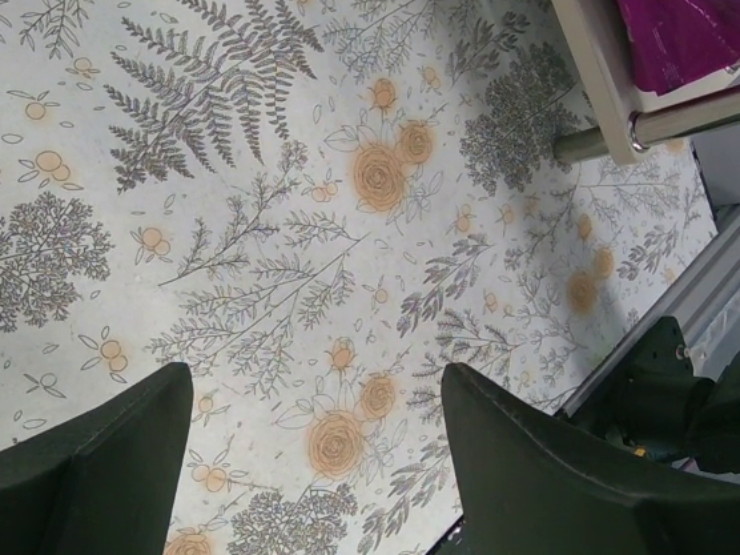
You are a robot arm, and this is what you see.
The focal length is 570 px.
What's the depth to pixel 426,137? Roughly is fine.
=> 40 cm.
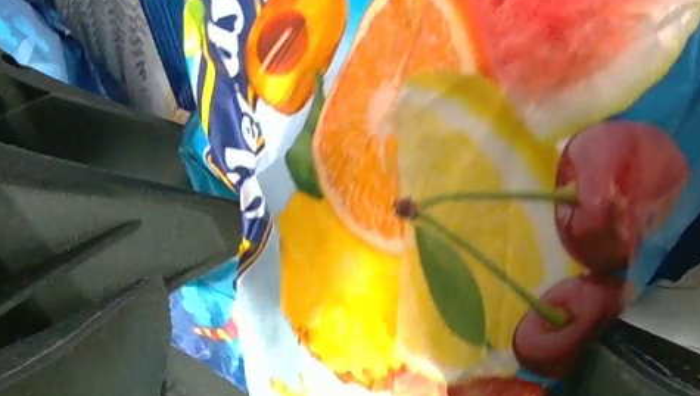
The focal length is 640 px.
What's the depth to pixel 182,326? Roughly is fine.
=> 21 cm.
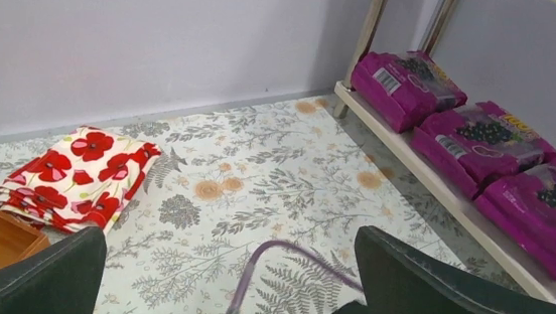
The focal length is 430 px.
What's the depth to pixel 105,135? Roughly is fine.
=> 63 cm.
